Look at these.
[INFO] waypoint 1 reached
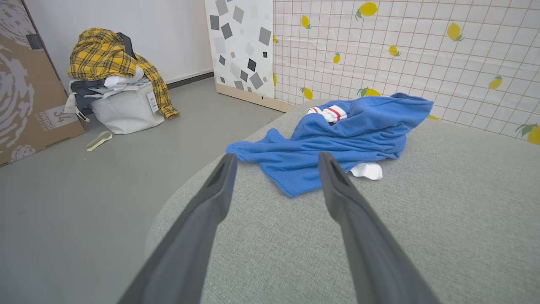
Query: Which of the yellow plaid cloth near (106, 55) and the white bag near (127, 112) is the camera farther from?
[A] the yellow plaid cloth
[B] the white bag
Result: B
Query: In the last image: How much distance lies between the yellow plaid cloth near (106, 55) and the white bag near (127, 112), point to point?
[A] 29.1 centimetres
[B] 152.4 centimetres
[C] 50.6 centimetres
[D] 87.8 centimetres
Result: A
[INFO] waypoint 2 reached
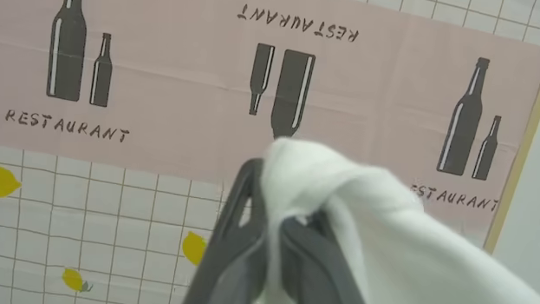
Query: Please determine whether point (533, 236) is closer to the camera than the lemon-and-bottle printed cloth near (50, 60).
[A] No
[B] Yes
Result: A
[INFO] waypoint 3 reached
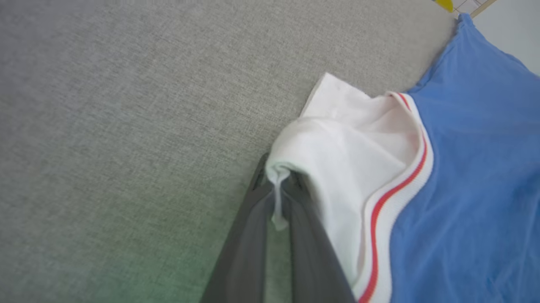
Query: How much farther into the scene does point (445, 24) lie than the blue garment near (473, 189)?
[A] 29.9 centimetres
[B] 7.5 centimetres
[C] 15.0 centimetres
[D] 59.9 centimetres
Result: B
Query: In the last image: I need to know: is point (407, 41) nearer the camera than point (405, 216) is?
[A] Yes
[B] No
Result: B
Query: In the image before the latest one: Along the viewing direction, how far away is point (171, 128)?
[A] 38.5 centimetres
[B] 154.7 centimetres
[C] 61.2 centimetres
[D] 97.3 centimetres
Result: C
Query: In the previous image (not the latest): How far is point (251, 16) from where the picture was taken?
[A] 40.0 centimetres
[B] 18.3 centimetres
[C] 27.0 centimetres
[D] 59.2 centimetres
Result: D
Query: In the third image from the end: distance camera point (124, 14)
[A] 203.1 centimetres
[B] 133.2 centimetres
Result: B
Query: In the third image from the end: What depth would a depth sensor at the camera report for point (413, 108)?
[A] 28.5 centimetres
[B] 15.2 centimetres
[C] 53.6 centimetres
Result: A
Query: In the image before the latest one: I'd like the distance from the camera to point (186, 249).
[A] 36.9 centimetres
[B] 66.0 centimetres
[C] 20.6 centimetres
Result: B
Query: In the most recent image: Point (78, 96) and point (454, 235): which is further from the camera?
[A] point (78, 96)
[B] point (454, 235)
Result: B
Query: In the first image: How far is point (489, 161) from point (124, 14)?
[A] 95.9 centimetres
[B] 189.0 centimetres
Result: B
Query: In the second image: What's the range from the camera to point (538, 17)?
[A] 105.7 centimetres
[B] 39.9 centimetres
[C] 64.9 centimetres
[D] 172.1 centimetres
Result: C
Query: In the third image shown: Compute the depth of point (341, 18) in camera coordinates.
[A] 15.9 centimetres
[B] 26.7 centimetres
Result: A
